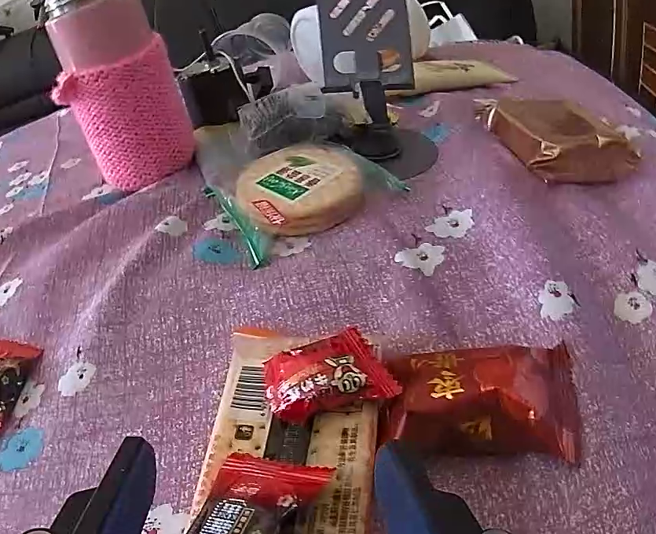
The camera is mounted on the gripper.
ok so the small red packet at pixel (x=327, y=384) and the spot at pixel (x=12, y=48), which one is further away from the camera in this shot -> The spot at pixel (x=12, y=48) is farther.
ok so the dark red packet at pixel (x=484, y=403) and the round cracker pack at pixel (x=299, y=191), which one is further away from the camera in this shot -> The round cracker pack is farther.
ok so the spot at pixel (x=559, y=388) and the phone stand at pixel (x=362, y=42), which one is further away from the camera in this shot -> The phone stand at pixel (x=362, y=42) is farther.
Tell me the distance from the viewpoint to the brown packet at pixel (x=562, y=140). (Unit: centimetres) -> The depth is 26.0 cm.
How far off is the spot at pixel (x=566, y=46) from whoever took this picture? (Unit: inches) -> Somewhere near 57.9 in.
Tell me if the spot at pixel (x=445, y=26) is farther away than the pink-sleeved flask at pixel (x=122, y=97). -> yes
